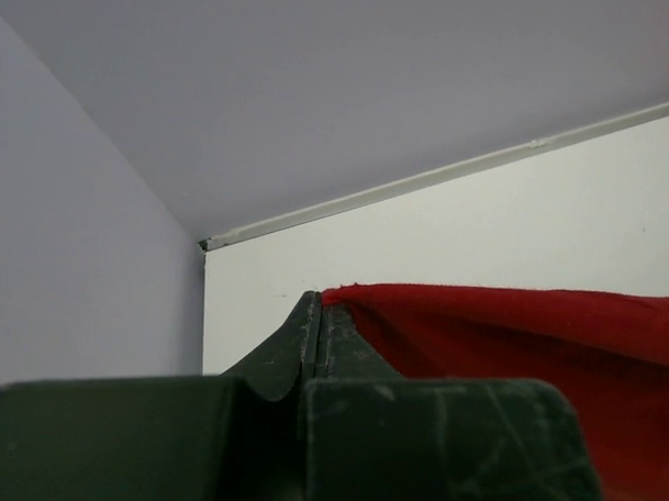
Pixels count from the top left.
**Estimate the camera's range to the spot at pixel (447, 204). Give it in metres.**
0.682 metres

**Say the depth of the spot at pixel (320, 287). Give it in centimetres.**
65.3 centimetres

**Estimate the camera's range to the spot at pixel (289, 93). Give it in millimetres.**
598 millimetres

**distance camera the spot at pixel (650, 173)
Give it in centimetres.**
61.8 centimetres

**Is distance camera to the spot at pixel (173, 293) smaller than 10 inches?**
no

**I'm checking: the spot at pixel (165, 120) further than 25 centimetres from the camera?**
yes

